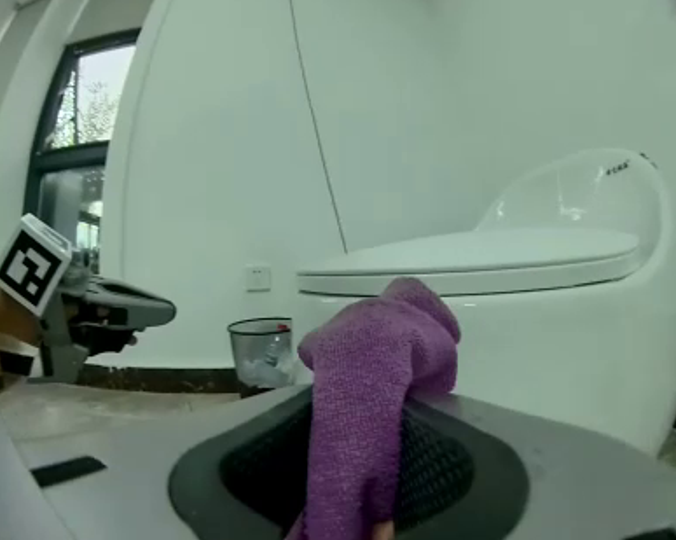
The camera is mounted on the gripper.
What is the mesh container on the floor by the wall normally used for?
It is normally used for collecting rubbish.
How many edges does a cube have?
A cube has 12 edges.
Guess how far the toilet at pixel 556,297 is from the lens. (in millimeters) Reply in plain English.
Depth: 149 mm.
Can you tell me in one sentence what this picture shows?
A gripper holds a purple cloth in front of a white toilet in a pale-walled bathroom.
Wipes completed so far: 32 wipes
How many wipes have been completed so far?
32 wipes.
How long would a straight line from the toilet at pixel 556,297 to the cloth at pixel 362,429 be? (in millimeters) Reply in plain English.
About 160 mm apart.
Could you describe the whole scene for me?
The view is of a bathroom with pale walls, a white toilet with its lid down on the right, and a mesh bin beside it. A purple cloth is held up close to the camera. On the left there is a dark-framed window and another gripper-like device with a black-and-white square marker on it.
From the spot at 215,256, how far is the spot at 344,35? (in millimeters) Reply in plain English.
About 1201 mm apart.
